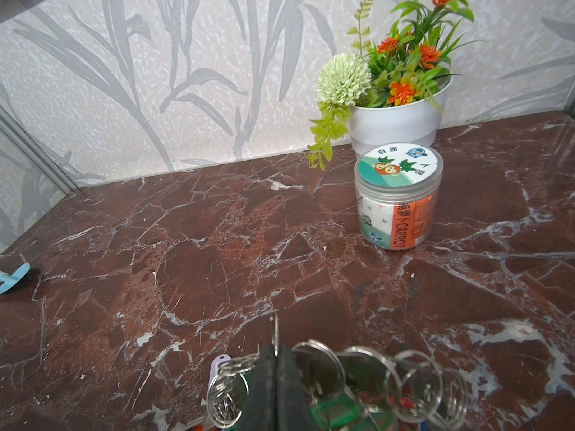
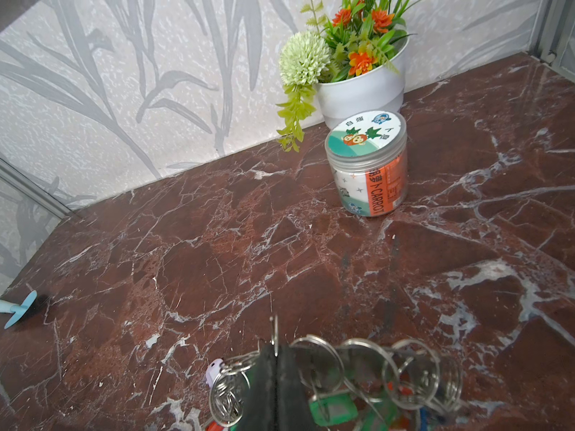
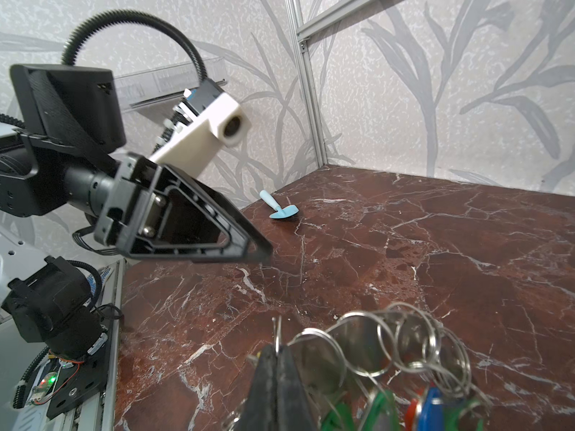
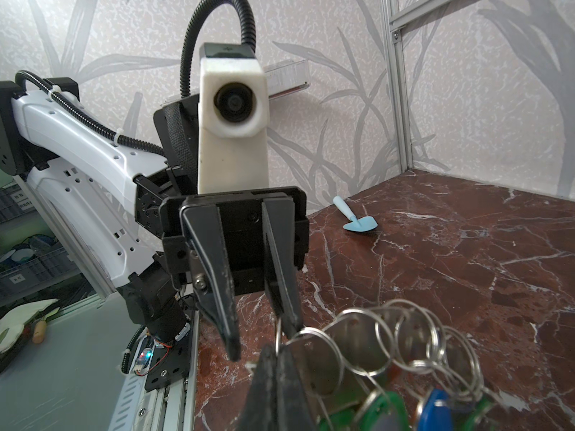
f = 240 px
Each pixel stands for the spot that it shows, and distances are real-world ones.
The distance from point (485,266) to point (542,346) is 131 millimeters.
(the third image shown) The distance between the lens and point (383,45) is 600 millimeters.
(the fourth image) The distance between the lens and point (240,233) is 164 millimeters.
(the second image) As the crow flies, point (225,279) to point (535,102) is 453 millimeters.
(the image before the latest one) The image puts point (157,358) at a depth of 345 millimeters.
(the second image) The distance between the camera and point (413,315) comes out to 227 millimeters.
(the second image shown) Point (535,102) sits 330 millimeters from the camera.
